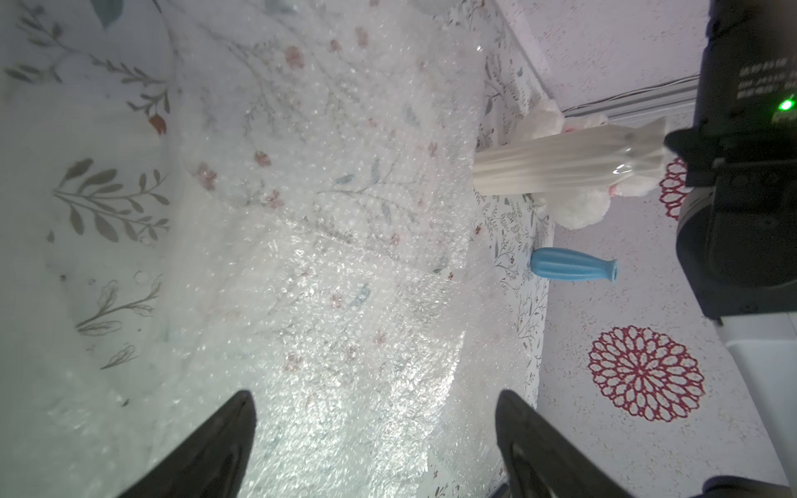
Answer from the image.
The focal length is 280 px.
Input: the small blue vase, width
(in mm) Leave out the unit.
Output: 52
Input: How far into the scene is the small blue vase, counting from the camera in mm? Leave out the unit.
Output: 517
